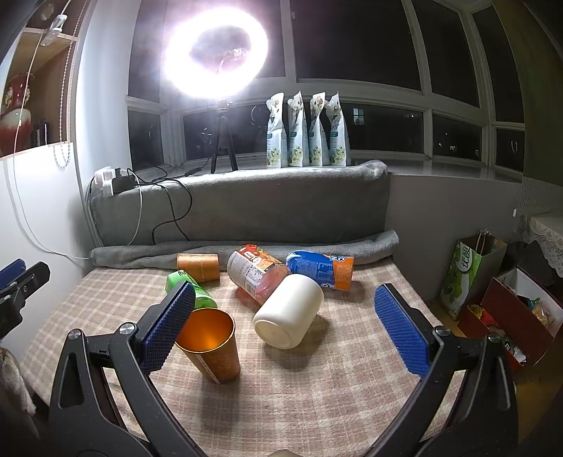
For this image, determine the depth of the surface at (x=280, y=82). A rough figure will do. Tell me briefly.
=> Roughly 102 centimetres from the viewpoint.
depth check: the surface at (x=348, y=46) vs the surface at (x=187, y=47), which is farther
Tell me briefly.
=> The surface at (x=348, y=46) is the more distant one.
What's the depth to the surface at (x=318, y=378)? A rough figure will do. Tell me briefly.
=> The depth is 22 centimetres.
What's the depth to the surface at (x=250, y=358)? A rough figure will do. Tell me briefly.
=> 25 centimetres from the camera.
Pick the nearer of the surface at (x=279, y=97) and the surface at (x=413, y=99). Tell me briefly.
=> The surface at (x=279, y=97), by the look of it.
